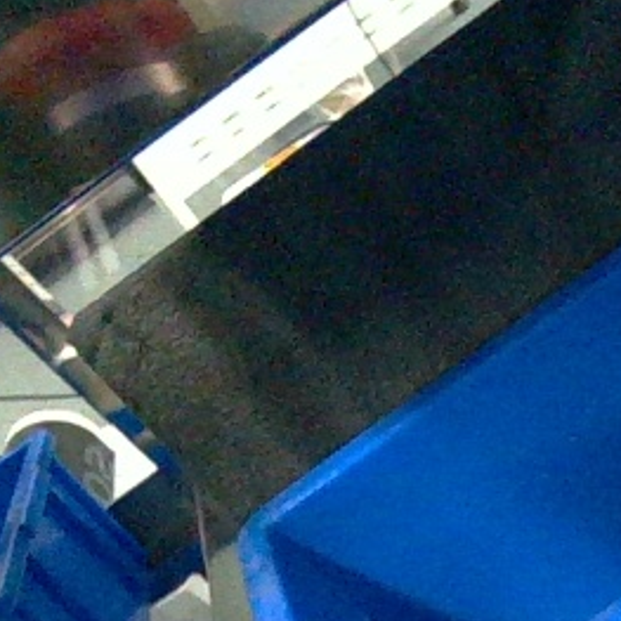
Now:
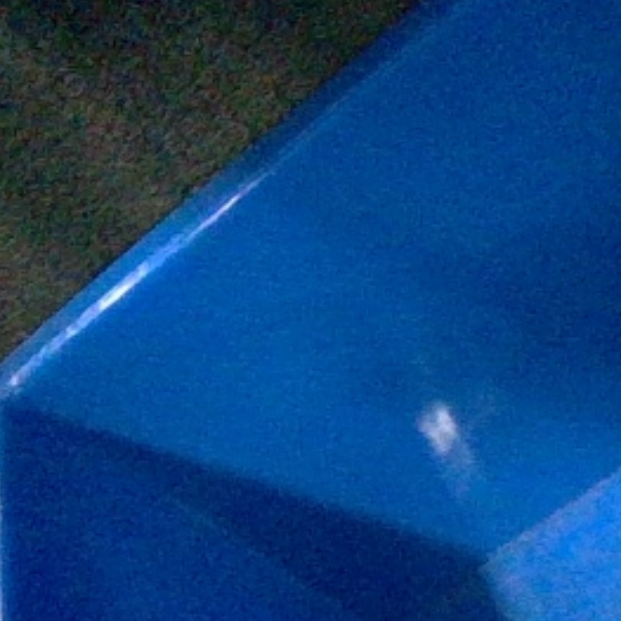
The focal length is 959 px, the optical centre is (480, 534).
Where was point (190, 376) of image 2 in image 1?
[374, 522]
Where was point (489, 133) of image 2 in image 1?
[549, 393]
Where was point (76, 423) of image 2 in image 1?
[308, 547]
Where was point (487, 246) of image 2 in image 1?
[544, 454]
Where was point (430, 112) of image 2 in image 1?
[518, 382]
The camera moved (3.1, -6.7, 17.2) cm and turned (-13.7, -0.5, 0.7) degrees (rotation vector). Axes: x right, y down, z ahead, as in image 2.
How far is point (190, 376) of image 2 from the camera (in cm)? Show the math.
In image 1: (374, 522)
Lens distortion: small
With the camera's turn undone = (374, 522) rotated by (13.7, 0.5, -0.7) degrees = (378, 289)
Shift in x = 378 − 190 = 188 px
Pixels from centre = 378 − 480 = -102 px
Depth = (focal length × move right − pixels from centre × move ahead) ÷ shift = (959 × 3.1 − (-102) × 17.2) ÷ 188 = (2972.9 − (-1754.4)) ÷ 188 = 4727.3 ÷ 188 = 25.1 cm
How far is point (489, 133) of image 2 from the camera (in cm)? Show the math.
In image 1: (549, 393)
Lens distortion: small
With the camera's turn undone = (549, 393) rotated by (13.7, 0.5, -0.7) degrees = (559, 144)
Shift in x = 559 − 489 = 70 px
Pixels from centre = 559 − 480 = 79 px
Depth = (focal length × move right − pixels from centre × move ahead) ÷ shift = (959 × 3.1 − 79 × 17.2) ÷ 70 = (2972.9 − 1358.8) ÷ 70 = 1614.1 ÷ 70 = 23.1 cm
